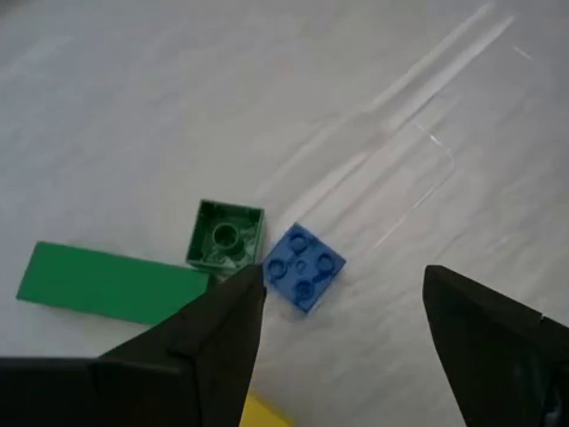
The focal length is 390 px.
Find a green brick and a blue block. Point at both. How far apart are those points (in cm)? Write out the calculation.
Green brick: pixel (82, 279), depth: about 18.8 cm
Blue block: pixel (302, 264), depth: about 18.6 cm
Difference across the image: about 10.8 cm
Depth difference = 18.8 - 18.6 = 0.2 cm
Distance = sqrt(difference across the image^2 + depth difference^2) = sqrt(10.8^2 + 0.2^2) = 10.8 cm
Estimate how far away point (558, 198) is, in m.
0.219
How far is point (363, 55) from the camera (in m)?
0.248
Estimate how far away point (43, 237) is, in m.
0.212
